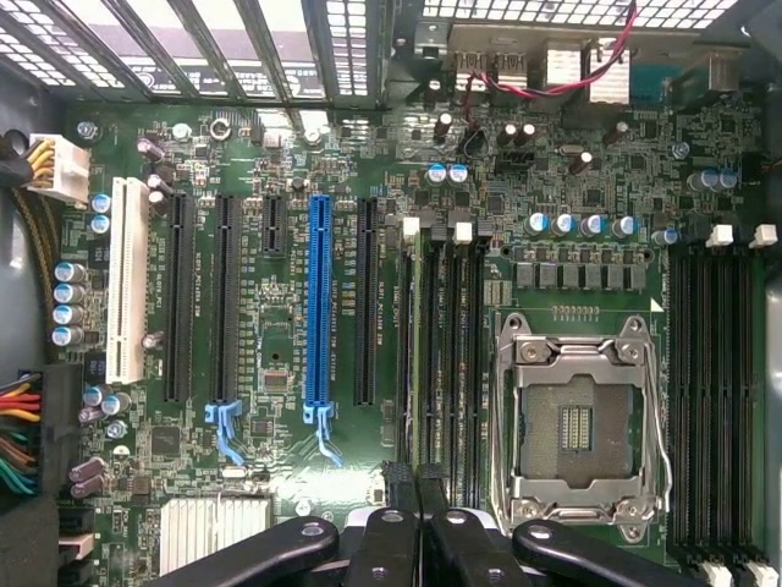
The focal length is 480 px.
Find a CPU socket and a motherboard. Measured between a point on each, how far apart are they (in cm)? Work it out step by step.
CPU socket: at (579, 457), depth ~ 21.6 cm
Motherboard: at (413, 286), depth ~ 21.3 cm
Offset across the image ~ 10.8 cm
Depth offset = 21.6 - 21.3 = 0.3 cm
Straight-line distance = sqrt(offset across the image**2 + depth offset**2) = sqrt(10.8**2 + 0.3**2) = 10.8 cm
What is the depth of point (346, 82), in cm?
19.5
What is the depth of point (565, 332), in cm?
22.0
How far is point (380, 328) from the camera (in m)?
0.217
